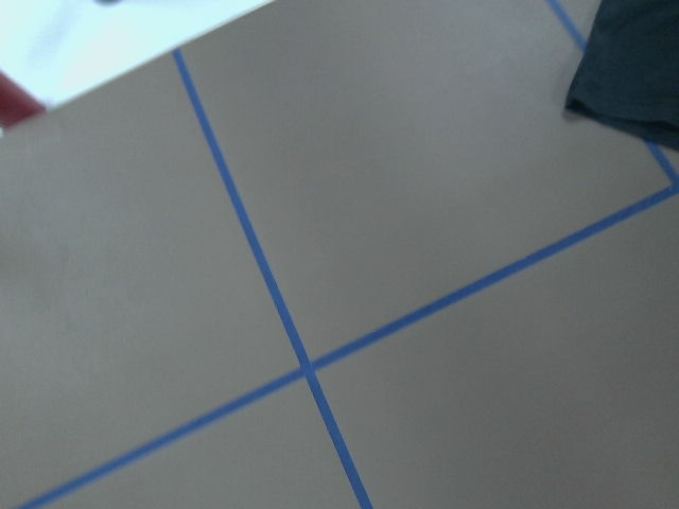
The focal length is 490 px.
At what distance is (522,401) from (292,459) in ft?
0.717

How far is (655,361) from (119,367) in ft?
1.680

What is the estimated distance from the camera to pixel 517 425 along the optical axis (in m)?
0.444

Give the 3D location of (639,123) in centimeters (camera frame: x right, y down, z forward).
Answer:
(30.1, -13.5, 49.6)

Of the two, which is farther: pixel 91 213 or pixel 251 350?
pixel 91 213

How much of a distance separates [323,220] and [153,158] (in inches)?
8.29

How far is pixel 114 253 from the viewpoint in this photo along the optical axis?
1.752 feet

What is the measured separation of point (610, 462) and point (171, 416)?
0.405 m

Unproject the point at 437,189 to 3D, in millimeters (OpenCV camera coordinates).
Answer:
(100, -70, 507)

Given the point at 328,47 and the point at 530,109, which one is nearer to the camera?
the point at 530,109

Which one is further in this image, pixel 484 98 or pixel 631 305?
pixel 484 98

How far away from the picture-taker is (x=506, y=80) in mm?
527

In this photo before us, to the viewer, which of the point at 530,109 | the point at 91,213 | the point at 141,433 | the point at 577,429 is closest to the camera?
the point at 577,429

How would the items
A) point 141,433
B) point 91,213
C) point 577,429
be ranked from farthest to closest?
point 91,213 → point 141,433 → point 577,429

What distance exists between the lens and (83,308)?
1.718 ft

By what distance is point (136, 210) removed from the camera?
54.4 centimetres

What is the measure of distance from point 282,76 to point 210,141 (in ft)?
0.362

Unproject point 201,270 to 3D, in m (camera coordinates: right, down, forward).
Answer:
(-0.145, 0.014, 0.517)

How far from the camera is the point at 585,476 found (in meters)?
0.427

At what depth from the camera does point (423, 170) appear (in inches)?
20.23

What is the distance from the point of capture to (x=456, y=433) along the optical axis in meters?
0.449

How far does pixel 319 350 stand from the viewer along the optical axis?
48.2 cm

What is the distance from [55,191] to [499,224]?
489mm
